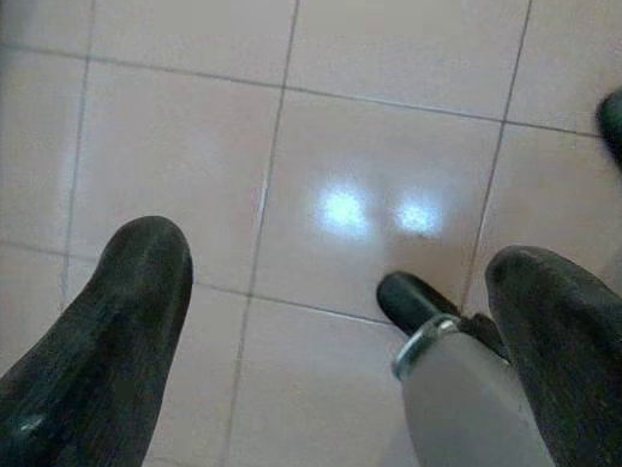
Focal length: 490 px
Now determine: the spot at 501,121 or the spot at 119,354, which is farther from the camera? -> The spot at 501,121
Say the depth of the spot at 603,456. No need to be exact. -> 0.07 metres
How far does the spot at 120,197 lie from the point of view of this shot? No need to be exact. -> 0.70 metres
